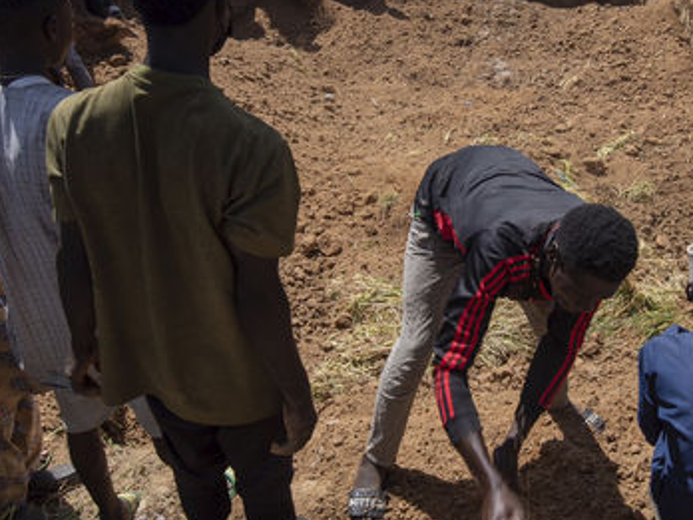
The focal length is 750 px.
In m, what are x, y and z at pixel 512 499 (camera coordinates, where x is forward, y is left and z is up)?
(2.11, -0.47, -0.66)

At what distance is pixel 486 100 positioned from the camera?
8.31 metres

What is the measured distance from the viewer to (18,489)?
308cm

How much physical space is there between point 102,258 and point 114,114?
0.40 m

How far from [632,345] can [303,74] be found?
5757 mm

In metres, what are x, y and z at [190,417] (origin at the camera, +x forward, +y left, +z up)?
(2.19, 0.40, -0.42)

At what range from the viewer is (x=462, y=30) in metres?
10.4

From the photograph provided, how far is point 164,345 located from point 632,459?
2.20 m

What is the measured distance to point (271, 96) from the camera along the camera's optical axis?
26.3ft

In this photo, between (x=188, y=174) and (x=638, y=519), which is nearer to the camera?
(x=188, y=174)

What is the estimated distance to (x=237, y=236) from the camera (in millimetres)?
1820

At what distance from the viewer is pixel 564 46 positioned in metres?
9.70

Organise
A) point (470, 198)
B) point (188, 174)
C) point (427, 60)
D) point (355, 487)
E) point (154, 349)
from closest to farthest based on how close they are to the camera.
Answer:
point (188, 174)
point (154, 349)
point (470, 198)
point (355, 487)
point (427, 60)

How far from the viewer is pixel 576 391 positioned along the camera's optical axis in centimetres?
390

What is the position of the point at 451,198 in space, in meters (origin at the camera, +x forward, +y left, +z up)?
(2.67, -0.38, 0.22)

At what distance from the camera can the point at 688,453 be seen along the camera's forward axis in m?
2.43

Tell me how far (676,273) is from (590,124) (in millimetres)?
2891

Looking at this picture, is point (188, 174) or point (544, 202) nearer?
point (188, 174)

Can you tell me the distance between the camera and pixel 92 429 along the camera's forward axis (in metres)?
2.84

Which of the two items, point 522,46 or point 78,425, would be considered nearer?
point 78,425

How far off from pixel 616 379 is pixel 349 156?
3.84 metres

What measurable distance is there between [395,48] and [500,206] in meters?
8.01

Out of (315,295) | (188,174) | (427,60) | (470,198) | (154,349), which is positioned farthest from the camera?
(427,60)
